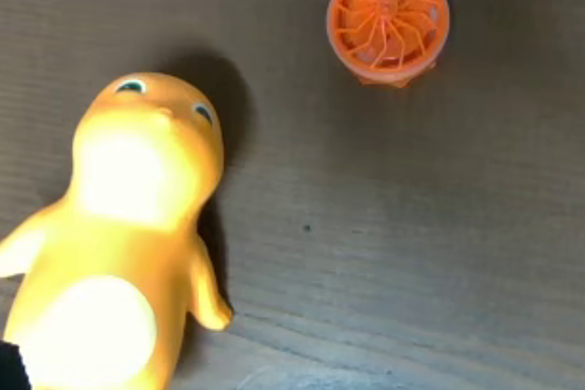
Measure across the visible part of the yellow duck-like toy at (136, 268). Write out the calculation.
Physical size ≈ 8.8 cm
Opposite edges: (48, 207), (220, 328)
Size in the image = √((220 - 48)² + (328 - 207)²) = 210 px
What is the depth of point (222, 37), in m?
0.297
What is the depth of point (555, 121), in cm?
27.0
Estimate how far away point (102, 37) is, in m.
0.306
